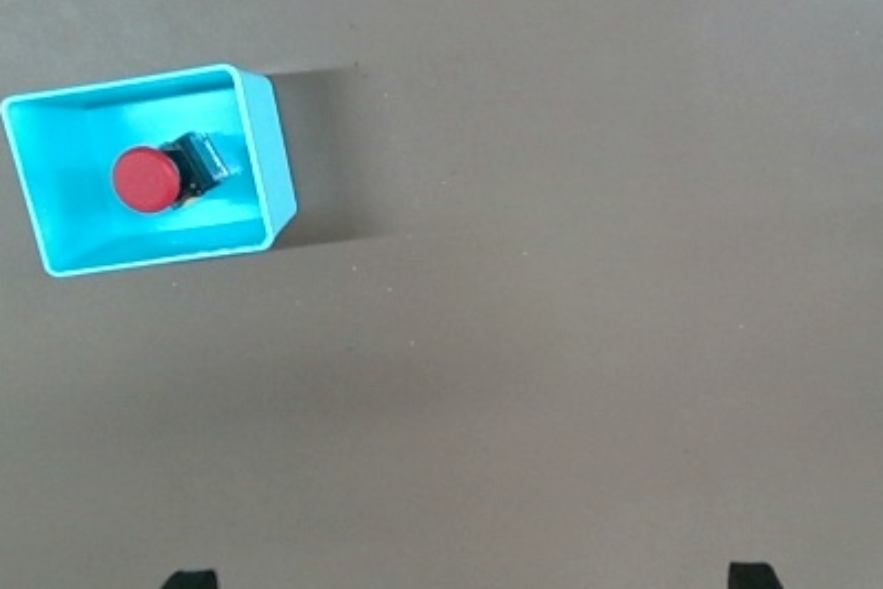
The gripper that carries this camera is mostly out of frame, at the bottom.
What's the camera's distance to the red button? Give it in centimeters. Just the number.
48.9
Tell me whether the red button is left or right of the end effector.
left
